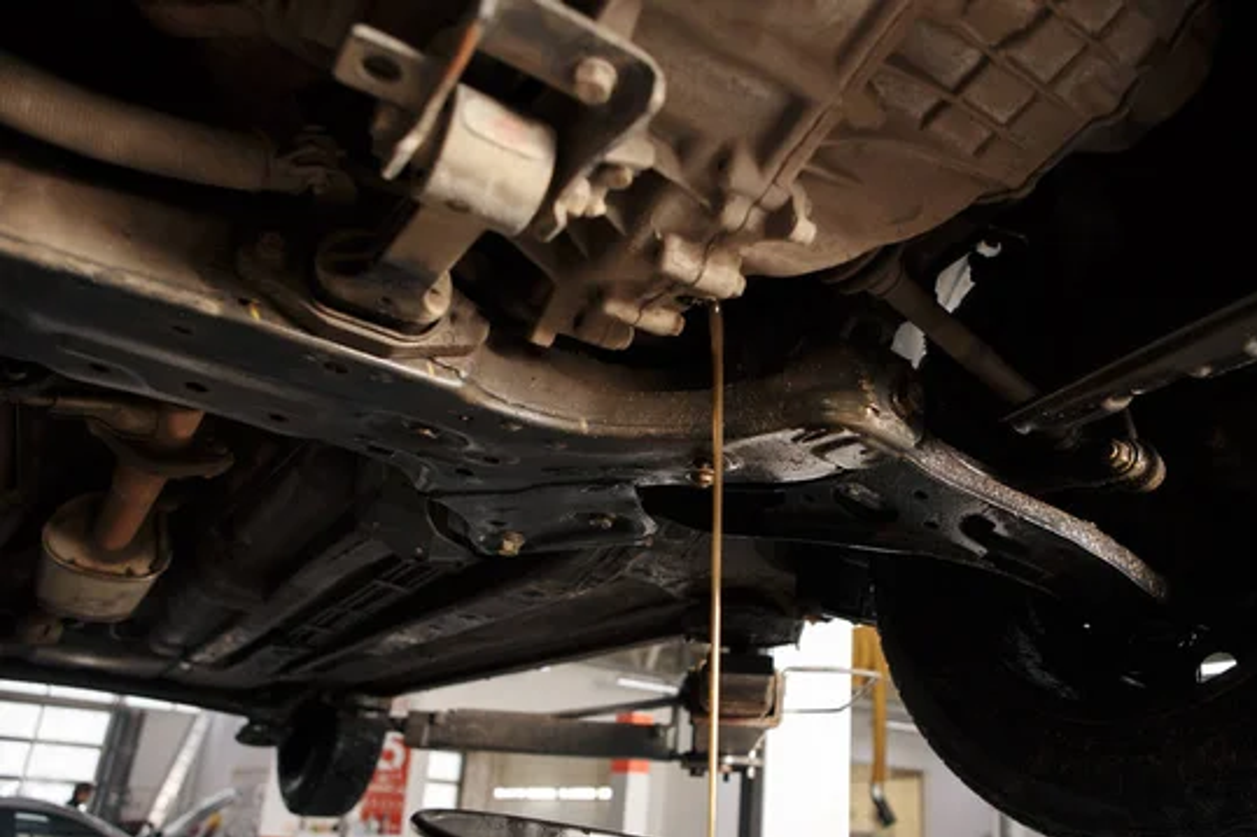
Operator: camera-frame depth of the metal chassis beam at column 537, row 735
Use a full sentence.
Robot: From the lens, the metal chassis beam at column 537, row 735 is about 4.33 metres away.
